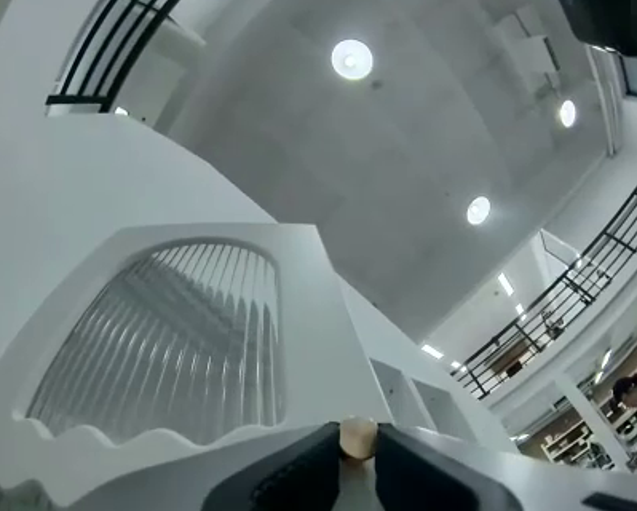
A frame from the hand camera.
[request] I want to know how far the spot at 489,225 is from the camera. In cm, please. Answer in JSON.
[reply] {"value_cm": 503}
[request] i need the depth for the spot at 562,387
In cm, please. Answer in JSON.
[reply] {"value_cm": 226}
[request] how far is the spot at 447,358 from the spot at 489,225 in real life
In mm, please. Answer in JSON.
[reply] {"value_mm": 4294}
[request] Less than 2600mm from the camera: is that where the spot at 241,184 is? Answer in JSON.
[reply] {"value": false}
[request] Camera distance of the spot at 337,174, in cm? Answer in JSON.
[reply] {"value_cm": 469}
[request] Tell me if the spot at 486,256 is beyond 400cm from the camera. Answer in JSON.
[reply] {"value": true}
